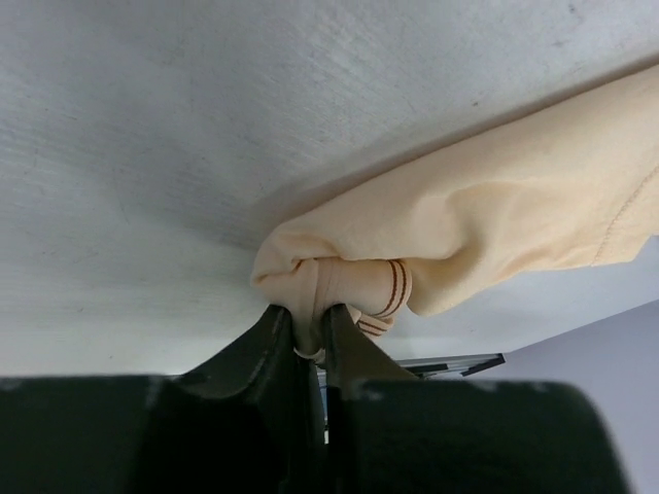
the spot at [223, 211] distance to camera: 0.116 meters.
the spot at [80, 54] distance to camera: 0.066 meters.
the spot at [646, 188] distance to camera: 0.141 meters.
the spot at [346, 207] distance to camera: 0.115 meters.
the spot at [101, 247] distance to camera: 0.117 meters.
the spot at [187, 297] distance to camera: 0.163 meters.
